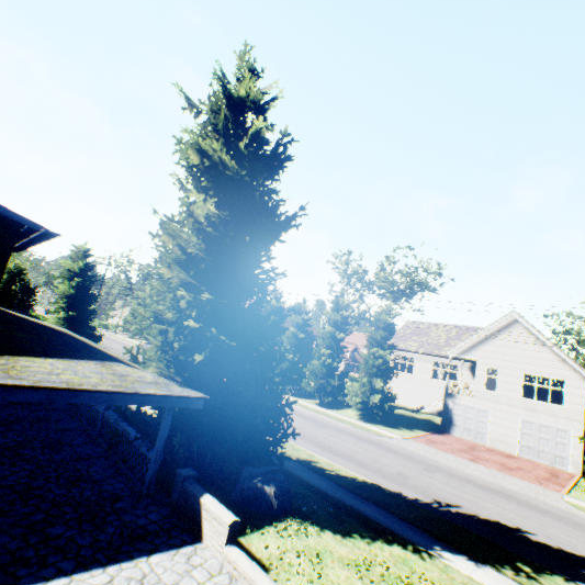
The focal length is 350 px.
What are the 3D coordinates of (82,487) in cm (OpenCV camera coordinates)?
(-574, 538, 1030)

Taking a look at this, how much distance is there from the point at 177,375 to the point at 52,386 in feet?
13.4

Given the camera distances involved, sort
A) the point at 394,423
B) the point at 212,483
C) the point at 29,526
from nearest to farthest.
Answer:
the point at 29,526 < the point at 212,483 < the point at 394,423

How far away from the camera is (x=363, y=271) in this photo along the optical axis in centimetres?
5425

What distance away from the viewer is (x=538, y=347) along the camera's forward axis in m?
27.0

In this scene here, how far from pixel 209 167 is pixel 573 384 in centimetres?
2908

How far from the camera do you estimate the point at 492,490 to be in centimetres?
1764

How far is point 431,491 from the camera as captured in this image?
15724mm

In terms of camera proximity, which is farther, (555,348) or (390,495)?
(555,348)

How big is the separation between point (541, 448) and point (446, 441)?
6715 millimetres

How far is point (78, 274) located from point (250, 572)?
3050 cm

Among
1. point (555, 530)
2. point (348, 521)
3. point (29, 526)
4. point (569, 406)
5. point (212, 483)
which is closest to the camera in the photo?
point (29, 526)

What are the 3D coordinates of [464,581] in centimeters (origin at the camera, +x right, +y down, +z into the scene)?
(446, 741, 899)

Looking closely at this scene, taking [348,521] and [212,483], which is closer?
[348,521]

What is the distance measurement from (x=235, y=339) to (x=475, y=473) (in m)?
17.6

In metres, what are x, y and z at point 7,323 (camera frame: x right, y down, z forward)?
(-8.59, 0.90, 11.28)

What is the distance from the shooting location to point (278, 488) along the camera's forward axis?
10939 millimetres

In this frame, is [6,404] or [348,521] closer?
[348,521]

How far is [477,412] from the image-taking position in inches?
1147

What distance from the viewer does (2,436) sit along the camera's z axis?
42.1ft

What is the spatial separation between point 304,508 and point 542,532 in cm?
979

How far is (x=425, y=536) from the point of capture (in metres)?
11.0

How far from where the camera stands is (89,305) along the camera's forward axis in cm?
3152
